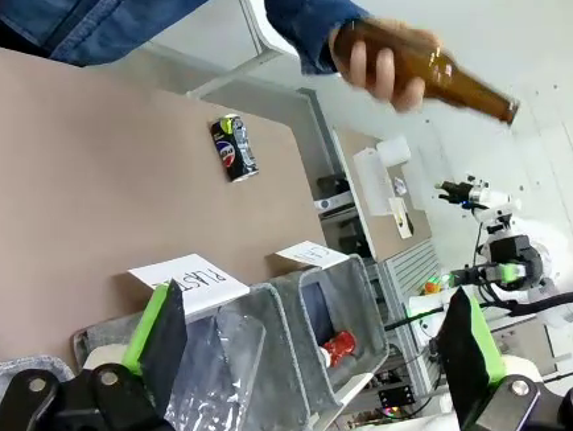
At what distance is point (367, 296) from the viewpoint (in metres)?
0.955

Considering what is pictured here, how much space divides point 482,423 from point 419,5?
335.9 cm

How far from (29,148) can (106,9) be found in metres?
0.210

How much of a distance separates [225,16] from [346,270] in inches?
72.11

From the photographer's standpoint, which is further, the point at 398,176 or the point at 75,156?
the point at 398,176

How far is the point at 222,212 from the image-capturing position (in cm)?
78.9

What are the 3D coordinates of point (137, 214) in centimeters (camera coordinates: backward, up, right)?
(-61.8, -0.1, -19.8)

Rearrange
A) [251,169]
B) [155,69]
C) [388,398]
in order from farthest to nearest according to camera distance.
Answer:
[155,69] → [388,398] → [251,169]

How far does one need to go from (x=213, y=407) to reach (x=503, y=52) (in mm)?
3278

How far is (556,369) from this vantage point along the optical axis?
2673mm

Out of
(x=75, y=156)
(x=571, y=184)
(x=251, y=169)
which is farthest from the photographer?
(x=571, y=184)

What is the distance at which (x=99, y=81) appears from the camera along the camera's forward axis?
2.051 feet

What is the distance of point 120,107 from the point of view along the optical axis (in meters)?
0.649

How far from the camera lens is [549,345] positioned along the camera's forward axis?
2.355 metres

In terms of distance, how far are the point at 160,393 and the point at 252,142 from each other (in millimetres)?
859

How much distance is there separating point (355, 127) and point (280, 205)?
9.147 ft

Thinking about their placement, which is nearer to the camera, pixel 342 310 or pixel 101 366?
pixel 101 366

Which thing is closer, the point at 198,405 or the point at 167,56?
the point at 198,405

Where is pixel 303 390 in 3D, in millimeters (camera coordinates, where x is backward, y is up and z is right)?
(-649, -248, 24)

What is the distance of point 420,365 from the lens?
191.3cm

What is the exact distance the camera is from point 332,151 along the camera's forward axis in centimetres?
360.6

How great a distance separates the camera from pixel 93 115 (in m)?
0.598

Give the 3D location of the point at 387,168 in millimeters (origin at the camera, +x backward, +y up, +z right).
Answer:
(-2366, 232, 508)
